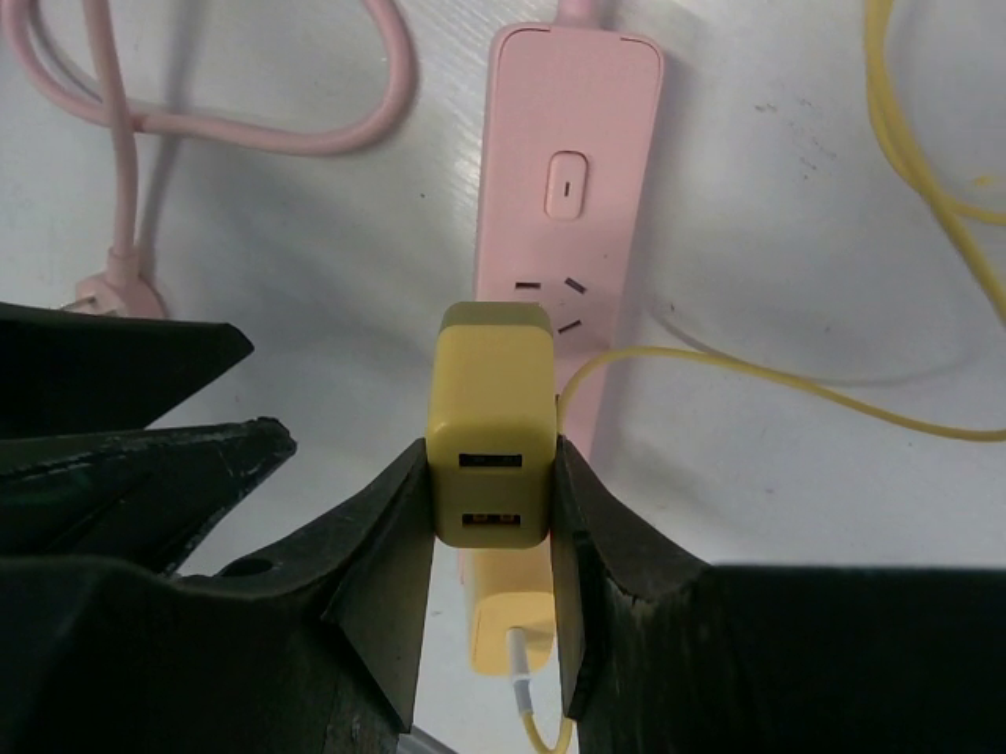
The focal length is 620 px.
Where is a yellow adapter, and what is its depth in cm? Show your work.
Position in the image: (491, 431)
Edge pixels: (428, 424), (555, 424)
Apparent span = 555 - 428 = 127 px
Actual span ≈ 2.6 cm
Depth = focal length · actual span / apparent span = 620 · 2.6 / 127 = 12.7 cm
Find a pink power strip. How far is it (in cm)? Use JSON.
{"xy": [574, 90], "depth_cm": 15.7}
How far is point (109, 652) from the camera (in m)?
0.033
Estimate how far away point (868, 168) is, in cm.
17.1
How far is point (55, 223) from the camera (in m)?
0.273
